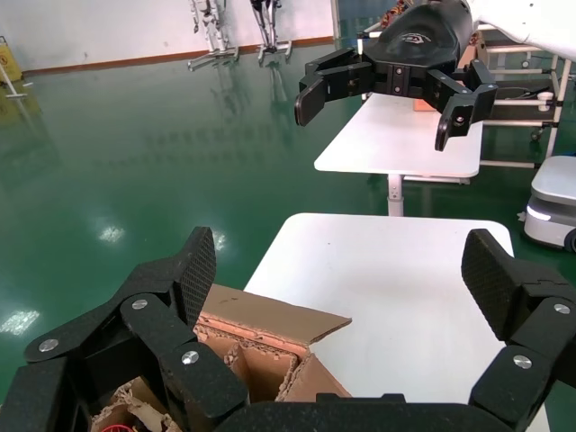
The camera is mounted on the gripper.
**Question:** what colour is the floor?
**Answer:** dark green

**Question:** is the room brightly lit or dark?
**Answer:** brightly lit

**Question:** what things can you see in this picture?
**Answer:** there are black grippers, an open cardboard box, two white tables, part of a white robot arm, metal racks and a white wheeled machine on a shiny floor.

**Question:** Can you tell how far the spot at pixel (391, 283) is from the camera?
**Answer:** 32.4 inches

